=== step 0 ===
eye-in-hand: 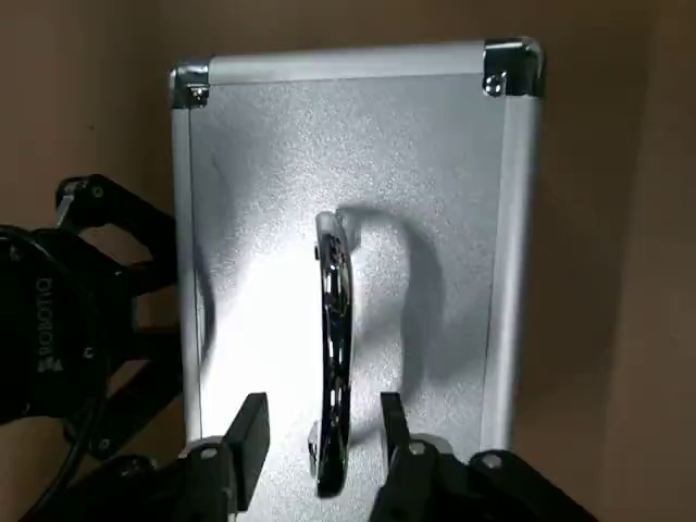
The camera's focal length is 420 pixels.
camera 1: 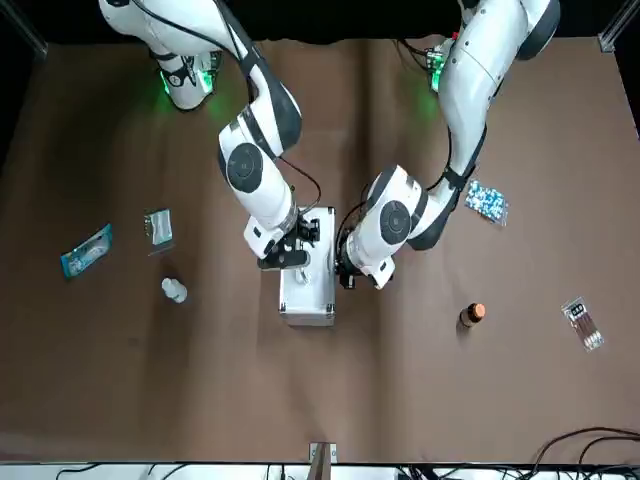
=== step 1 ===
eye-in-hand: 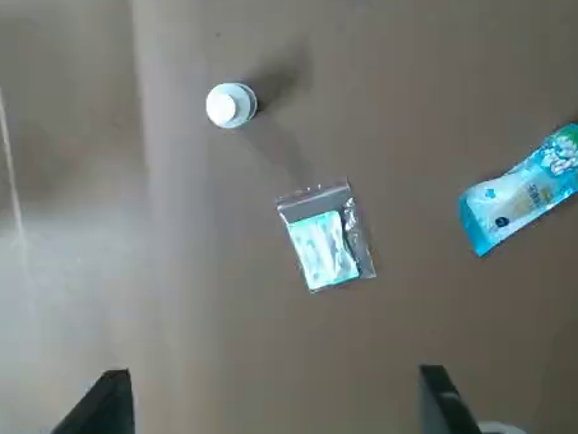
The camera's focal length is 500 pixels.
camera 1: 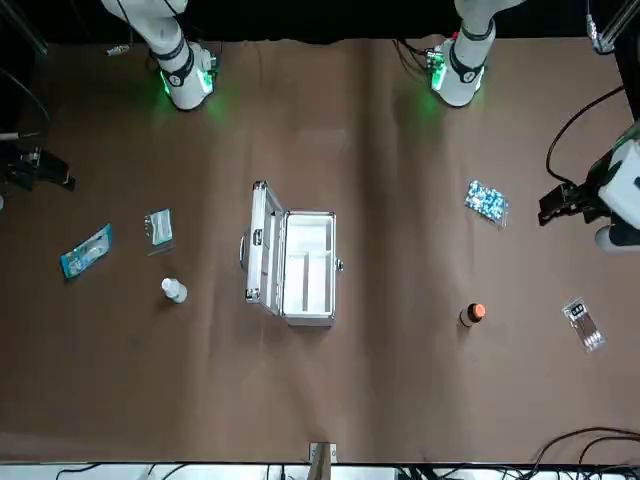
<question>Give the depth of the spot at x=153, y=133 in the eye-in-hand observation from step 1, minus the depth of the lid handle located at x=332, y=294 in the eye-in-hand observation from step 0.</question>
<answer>44.1 centimeters.</answer>
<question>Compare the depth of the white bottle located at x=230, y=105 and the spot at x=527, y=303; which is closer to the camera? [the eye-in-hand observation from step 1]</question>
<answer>The white bottle located at x=230, y=105.</answer>
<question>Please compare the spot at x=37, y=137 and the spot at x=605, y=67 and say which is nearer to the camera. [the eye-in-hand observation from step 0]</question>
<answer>The spot at x=605, y=67.</answer>
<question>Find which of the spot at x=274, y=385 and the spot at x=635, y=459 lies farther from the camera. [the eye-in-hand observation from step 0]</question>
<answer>The spot at x=635, y=459.</answer>
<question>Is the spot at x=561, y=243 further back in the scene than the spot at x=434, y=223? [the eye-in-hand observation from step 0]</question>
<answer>Yes.</answer>
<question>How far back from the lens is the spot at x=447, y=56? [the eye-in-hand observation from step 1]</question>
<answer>53.6 centimeters.</answer>
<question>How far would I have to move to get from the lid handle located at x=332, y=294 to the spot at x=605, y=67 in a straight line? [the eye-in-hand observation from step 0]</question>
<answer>26.3 centimeters.</answer>
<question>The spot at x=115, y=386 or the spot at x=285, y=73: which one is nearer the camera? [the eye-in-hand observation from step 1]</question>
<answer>The spot at x=115, y=386.</answer>
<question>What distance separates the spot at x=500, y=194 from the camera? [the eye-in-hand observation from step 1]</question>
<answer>56.6 centimeters.</answer>
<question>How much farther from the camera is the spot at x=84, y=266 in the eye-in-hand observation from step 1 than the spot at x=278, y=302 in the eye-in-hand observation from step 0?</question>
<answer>44.9 centimeters.</answer>
